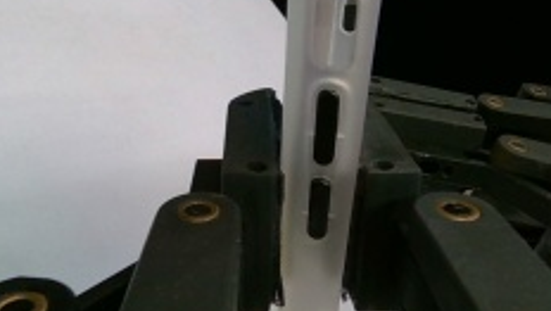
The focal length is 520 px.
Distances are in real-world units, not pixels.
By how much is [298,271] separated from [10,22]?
0.813ft

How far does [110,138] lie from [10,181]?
6.2cm

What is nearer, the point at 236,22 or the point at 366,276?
the point at 366,276

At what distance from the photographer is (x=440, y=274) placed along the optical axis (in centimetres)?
6.5

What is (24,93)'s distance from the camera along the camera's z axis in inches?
9.66

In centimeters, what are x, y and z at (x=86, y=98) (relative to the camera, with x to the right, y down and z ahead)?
(-10.1, -3.1, 27.2)

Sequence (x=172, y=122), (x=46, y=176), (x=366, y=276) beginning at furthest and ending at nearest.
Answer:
(x=172, y=122) → (x=46, y=176) → (x=366, y=276)

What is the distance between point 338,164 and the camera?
8.0 cm

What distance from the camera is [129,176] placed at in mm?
260

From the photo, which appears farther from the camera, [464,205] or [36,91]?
[36,91]

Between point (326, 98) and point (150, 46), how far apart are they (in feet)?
0.959

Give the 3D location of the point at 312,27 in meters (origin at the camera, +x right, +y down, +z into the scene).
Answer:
(0.005, -0.018, 0.070)

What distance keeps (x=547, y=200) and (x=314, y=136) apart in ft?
0.258

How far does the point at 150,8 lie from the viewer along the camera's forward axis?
37.4 centimetres

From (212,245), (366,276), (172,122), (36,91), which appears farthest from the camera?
(172,122)

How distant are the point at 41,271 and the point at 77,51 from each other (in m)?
0.141

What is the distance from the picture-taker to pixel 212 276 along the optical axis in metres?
0.061

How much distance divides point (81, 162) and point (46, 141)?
0.062ft

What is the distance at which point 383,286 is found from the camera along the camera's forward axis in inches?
3.46

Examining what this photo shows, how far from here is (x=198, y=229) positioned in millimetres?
70

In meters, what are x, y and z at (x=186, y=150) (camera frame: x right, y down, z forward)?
(-0.053, -0.003, 0.304)

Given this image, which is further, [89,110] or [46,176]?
[89,110]

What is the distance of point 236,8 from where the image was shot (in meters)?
0.477
